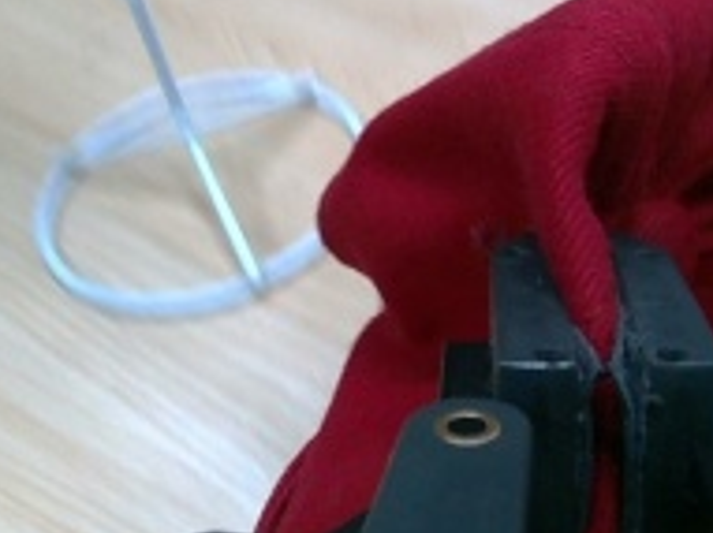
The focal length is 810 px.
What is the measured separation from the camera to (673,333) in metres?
0.08

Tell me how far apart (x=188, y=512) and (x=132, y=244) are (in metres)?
0.12

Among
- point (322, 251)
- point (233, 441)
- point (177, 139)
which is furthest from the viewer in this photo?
point (177, 139)

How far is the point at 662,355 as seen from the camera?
0.08 m

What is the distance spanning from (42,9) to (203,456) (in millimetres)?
315

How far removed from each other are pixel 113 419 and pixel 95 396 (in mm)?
13

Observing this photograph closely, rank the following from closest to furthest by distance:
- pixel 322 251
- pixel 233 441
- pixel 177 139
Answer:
pixel 233 441 < pixel 322 251 < pixel 177 139

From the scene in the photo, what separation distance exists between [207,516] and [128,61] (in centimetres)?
25.7

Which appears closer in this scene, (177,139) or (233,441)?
(233,441)

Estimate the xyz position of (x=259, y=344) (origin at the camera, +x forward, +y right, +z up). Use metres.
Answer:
(0.290, -0.032, -0.027)

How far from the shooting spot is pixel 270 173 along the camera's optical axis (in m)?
0.35

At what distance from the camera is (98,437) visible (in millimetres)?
278

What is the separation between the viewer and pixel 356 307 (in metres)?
0.29

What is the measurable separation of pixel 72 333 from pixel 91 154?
0.332 ft

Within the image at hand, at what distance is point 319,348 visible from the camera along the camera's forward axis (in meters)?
0.28

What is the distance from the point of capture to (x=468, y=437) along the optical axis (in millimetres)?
70

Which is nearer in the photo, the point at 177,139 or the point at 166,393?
the point at 166,393

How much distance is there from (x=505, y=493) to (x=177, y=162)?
32.2 centimetres

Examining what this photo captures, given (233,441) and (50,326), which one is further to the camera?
(50,326)

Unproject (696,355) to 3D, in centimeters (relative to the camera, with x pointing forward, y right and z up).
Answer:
(7.4, 3.3, -0.9)

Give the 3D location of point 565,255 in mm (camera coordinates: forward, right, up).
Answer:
(91, 24, 1)

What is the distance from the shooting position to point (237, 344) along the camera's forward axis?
0.29 m

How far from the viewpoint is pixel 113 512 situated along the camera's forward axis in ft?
0.85
